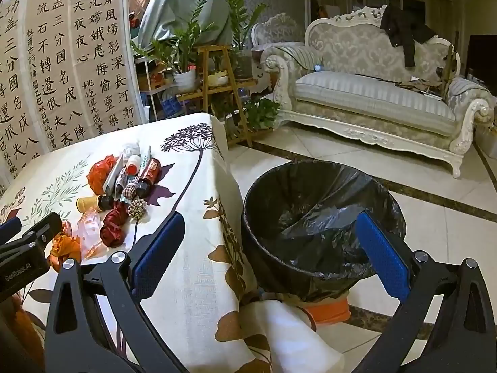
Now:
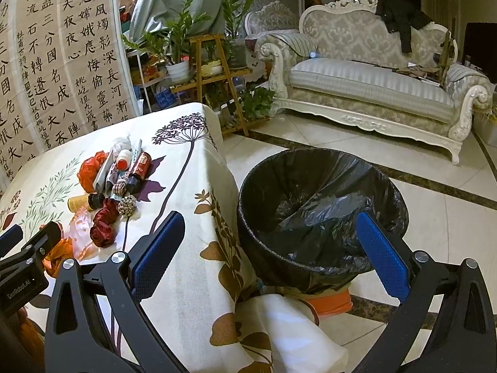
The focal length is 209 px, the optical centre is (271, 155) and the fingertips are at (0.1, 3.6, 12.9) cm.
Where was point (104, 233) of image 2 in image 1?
[114, 233]
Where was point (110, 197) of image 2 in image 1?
[120, 199]
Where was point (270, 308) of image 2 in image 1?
[270, 313]
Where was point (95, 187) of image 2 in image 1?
[105, 189]
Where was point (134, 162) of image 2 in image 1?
[144, 168]
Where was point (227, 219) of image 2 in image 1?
[232, 225]
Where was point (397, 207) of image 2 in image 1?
[395, 218]
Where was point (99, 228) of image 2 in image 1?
[109, 228]
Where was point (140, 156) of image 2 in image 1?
[150, 162]
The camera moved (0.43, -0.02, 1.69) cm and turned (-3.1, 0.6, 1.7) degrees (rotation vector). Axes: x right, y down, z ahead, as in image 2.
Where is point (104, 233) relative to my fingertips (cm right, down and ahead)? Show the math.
Same point in image 1: (114, 233)
Lens distortion: too large to triangulate
Depth ≈ 16.3 cm
Right of the camera ≈ -18.5 cm
Down from the camera ≈ 8.7 cm
Offset = (right, down, depth) − fingertips = (-18.5, 8.7, 16.3) − (0.1, 3.6, 12.9) = (-18.6, 5.1, 3.4) cm
Between the fingers? no
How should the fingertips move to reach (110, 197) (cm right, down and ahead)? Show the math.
Same point in image 1: (120, 199)
Lens distortion: too large to triangulate
Depth ≈ 22.3 cm
Right of the camera ≈ -22.3 cm
Down from the camera ≈ 5.9 cm
Offset = (right, down, depth) − fingertips = (-22.3, 5.9, 22.3) − (0.1, 3.6, 12.9) = (-22.4, 2.3, 9.4) cm
Between the fingers? no
